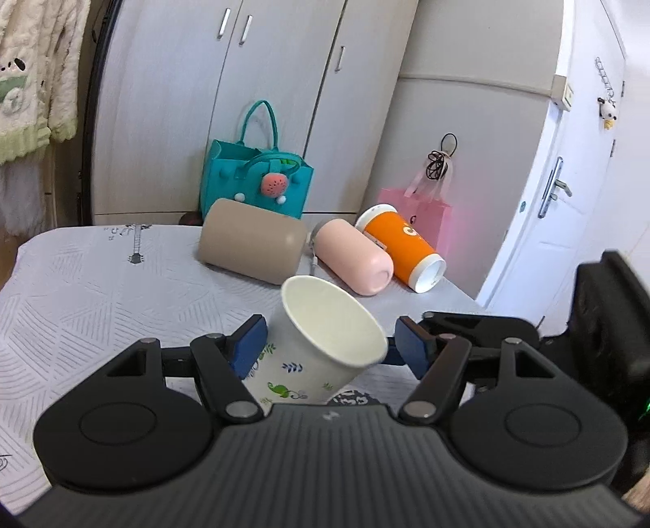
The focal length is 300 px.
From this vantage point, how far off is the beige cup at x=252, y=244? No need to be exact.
The estimated depth of the beige cup at x=252, y=244 from the camera is 30 cm.
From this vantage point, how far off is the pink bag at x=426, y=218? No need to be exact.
The estimated depth of the pink bag at x=426, y=218 from the camera is 95 cm.
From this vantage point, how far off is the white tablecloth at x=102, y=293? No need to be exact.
The estimated depth of the white tablecloth at x=102, y=293 from the camera is 22 cm.
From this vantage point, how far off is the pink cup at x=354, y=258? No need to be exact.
The estimated depth of the pink cup at x=354, y=258 from the camera is 35 cm.
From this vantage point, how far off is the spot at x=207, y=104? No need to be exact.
The estimated depth of the spot at x=207, y=104 from the camera is 76 cm.
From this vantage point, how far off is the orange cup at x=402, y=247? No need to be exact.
The estimated depth of the orange cup at x=402, y=247 from the camera is 41 cm.
